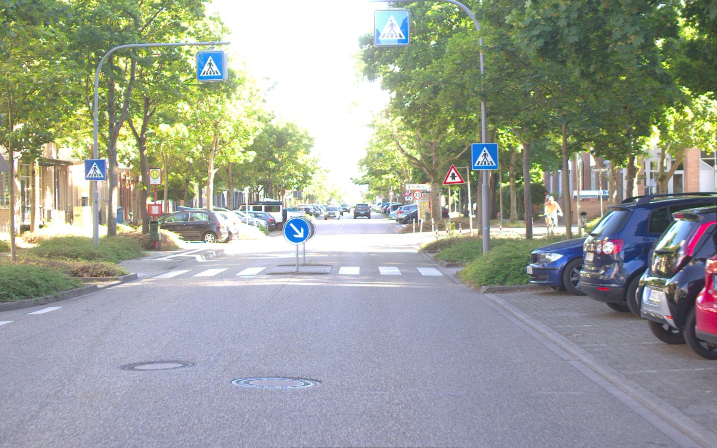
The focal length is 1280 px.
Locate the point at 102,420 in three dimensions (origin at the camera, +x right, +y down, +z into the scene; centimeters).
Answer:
(-183, 144, 921)

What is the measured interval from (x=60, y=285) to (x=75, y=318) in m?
4.76

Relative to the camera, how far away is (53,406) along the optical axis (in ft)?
32.9

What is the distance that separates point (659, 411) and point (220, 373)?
13.3 ft

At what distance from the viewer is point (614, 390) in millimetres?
10874

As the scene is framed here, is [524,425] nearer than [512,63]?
Yes

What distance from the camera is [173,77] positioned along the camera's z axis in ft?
133

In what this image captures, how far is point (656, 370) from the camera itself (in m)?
11.7

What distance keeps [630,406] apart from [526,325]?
6.96 m

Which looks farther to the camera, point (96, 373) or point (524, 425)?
point (96, 373)

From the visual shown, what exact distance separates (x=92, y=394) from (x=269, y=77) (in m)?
55.0

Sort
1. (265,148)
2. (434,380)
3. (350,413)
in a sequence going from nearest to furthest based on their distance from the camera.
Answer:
(350,413) → (434,380) → (265,148)

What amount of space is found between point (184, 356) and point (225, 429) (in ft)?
14.4

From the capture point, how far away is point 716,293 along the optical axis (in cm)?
1088

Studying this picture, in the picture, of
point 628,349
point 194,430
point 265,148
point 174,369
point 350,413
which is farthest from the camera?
point 265,148

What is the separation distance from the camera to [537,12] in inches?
710

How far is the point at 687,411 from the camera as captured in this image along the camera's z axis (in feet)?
31.3

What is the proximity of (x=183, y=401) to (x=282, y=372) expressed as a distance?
188 centimetres

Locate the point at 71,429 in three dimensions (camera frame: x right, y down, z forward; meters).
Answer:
(-1.95, 1.43, 8.80)

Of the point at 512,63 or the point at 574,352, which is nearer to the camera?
the point at 574,352

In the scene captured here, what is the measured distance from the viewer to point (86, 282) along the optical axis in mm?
24929

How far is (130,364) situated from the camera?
41.2 feet

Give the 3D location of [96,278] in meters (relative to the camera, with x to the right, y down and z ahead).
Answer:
(-5.77, 1.30, 28.48)
